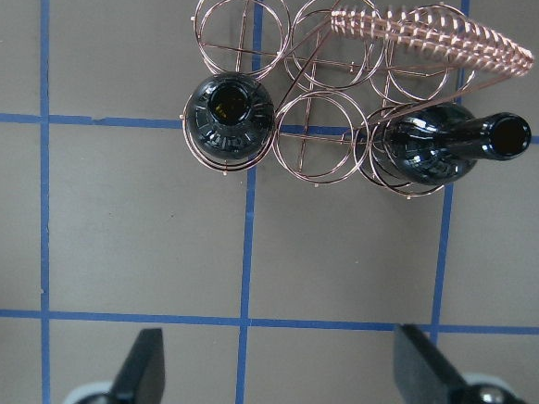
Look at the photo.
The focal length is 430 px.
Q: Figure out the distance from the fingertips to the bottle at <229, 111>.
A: 0.136 m
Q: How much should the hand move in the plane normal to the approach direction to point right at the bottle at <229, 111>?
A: left 0.021 m; up 0.091 m
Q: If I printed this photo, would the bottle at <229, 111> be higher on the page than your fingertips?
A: yes
